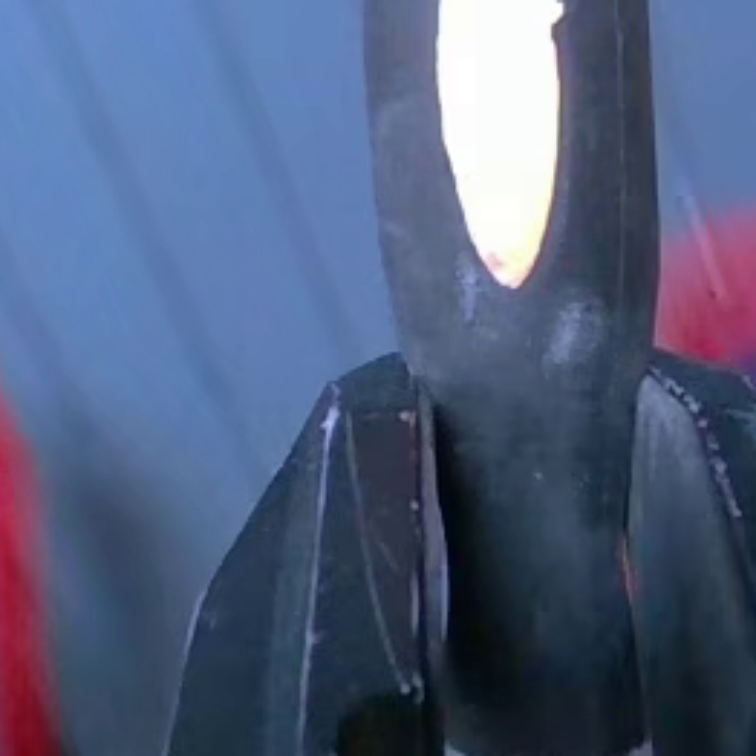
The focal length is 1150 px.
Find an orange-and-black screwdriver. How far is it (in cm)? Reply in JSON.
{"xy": [500, 177], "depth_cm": 8.7}
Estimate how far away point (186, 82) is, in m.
0.207
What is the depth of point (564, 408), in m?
0.089
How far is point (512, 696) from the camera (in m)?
0.090
